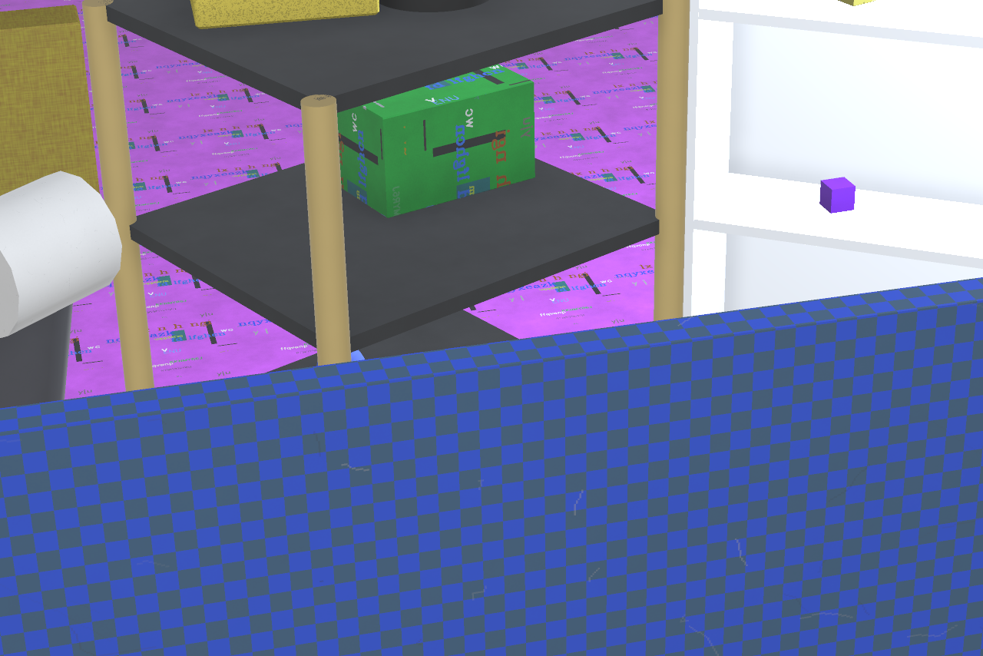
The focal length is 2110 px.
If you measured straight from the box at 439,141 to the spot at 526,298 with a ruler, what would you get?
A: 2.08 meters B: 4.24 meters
A
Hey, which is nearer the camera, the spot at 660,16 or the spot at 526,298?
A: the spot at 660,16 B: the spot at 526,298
A
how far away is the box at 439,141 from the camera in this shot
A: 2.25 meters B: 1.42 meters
B
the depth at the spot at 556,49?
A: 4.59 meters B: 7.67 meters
A
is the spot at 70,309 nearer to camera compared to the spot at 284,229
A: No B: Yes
B
